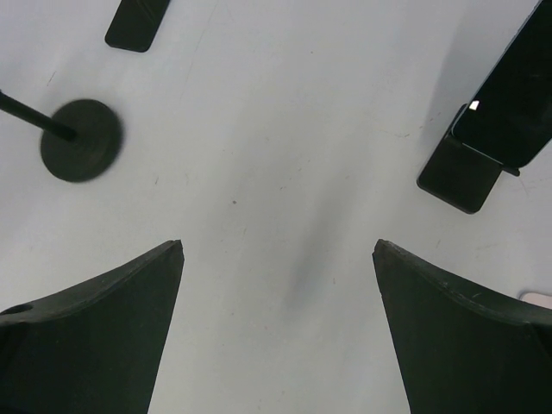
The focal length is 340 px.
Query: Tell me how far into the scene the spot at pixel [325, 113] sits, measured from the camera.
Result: 41.2 centimetres
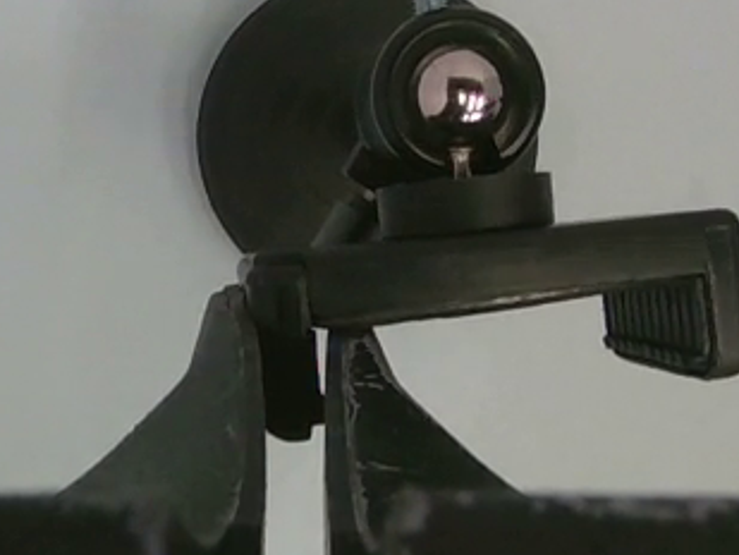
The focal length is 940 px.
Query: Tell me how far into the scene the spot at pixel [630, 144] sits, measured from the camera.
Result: 33.7 centimetres
